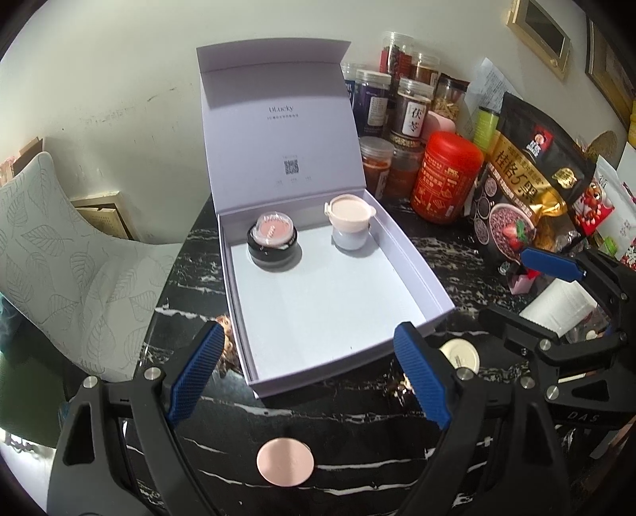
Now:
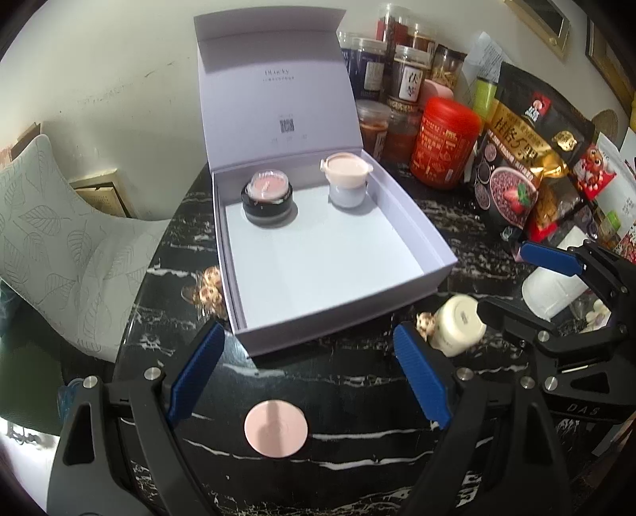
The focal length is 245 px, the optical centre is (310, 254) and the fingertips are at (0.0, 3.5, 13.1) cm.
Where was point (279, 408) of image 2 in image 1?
[288, 445]
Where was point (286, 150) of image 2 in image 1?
[291, 192]
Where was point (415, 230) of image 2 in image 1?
[416, 274]
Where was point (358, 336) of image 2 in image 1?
[360, 378]
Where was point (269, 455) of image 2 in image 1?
[279, 485]
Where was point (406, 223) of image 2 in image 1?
[407, 266]
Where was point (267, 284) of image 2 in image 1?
[274, 329]
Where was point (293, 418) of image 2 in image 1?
[300, 454]
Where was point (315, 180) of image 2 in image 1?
[319, 220]
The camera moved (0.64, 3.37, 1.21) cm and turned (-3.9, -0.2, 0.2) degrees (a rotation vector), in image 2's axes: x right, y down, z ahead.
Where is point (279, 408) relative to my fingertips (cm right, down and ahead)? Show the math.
Match in image 1: (288, 445)
Lens distortion: too large to triangulate
Estimated depth ≈ 16.3 cm
Right of the camera ≈ -2.4 cm
Down from the camera ≈ 12.1 cm
From the fingertips = (right, down, depth) − fingertips = (-2.4, 12.1, 16.3) − (0.0, 3.5, 13.1) = (-2.4, 8.6, 3.2) cm
Between the fingers? no
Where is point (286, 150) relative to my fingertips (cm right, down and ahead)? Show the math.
Match in image 1: (291, 192)
Lens distortion: too large to triangulate
Estimated depth ≈ 30.6 cm
Right of the camera ≈ -3.2 cm
Down from the camera ≈ -13.9 cm
From the fingertips = (right, down, depth) − fingertips = (-3.2, -13.9, 30.6) − (0.0, 3.5, 13.1) = (-3.2, -17.4, 17.5) cm
Between the fingers? no
